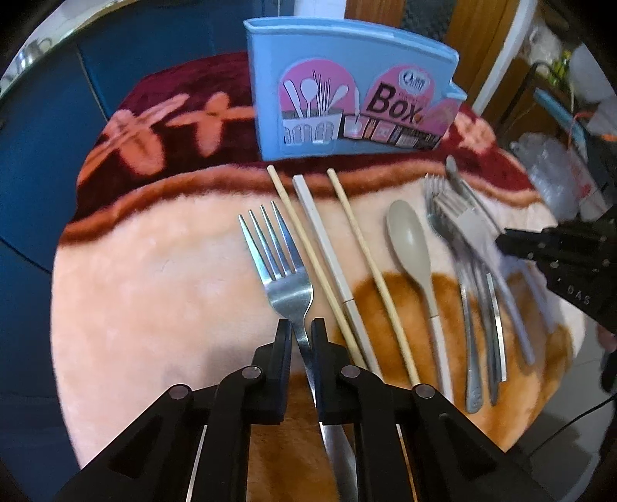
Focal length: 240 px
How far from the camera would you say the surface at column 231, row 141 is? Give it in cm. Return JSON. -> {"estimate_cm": 18.2}
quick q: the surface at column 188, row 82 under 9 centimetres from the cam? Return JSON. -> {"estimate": false}
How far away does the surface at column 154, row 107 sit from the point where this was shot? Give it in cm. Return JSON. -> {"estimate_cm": 20.6}
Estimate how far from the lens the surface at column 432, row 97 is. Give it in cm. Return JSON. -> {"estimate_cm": 13.6}
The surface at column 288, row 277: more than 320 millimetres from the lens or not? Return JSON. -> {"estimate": false}
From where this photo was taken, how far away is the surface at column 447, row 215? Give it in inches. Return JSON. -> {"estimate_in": 5.8}
